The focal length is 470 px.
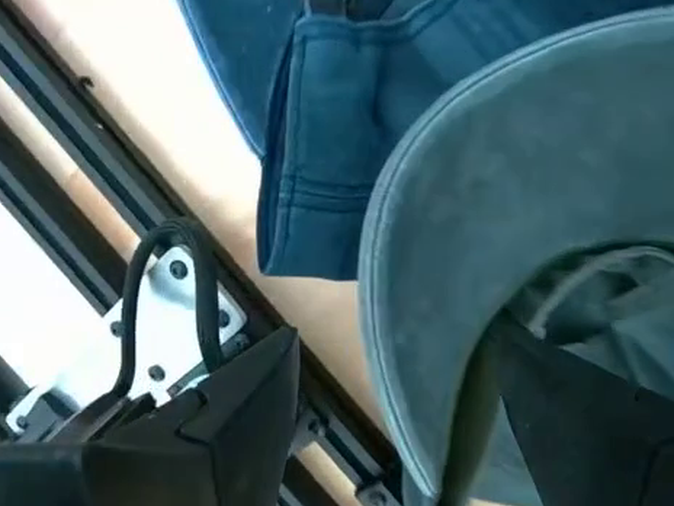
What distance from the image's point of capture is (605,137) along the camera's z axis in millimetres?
140

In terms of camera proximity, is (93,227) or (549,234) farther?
(93,227)

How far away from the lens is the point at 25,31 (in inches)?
9.42

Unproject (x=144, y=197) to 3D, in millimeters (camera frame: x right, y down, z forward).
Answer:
(-94, -27, 233)

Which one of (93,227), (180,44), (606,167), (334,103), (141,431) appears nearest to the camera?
(141,431)

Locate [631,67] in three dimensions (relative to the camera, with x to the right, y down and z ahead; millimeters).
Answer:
(77, -49, 121)

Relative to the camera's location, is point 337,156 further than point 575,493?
Yes

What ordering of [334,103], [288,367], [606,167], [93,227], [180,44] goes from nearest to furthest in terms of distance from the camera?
[288,367] < [606,167] < [334,103] < [180,44] < [93,227]

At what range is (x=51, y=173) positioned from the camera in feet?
0.850

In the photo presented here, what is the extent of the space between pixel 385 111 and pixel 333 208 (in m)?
0.042

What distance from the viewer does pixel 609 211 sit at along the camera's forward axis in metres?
0.161

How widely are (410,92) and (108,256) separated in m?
0.181

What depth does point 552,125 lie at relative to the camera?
0.440 feet

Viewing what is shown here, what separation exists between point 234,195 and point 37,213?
11.4 centimetres

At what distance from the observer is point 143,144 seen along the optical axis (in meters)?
0.237

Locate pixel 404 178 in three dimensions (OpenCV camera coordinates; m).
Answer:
(0.018, -0.020, 0.123)

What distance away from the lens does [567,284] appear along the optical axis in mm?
172

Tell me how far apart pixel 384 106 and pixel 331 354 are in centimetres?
12.3

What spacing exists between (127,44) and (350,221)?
13.9 cm

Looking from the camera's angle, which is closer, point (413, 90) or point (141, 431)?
point (141, 431)

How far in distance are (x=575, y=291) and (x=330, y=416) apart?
0.423 ft

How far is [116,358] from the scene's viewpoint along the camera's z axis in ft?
0.810

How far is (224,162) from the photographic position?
0.734ft
